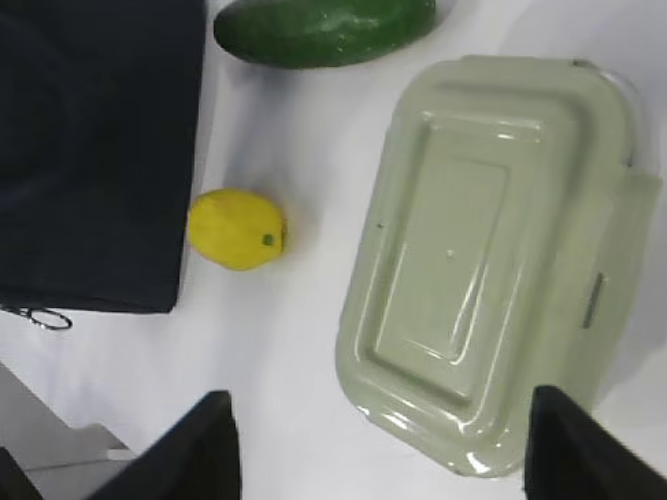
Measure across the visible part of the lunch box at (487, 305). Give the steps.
True size ≈ 14.7 cm
Edges: (448, 467), (549, 59)
Apparent size = √((549 − 448)² + (467 − 59)²) = 420 px
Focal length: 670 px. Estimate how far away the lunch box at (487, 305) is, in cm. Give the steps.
Depth = focal length × true size / apparent size = 670 × 14.7 / 420 = 23.4 cm
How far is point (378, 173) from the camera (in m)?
0.29
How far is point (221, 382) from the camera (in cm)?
44.4
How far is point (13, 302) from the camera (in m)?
0.41
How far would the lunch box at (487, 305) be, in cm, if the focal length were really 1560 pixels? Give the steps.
Depth = focal length × true size / apparent size = 1560 × 14.7 / 420 = 54.6 cm
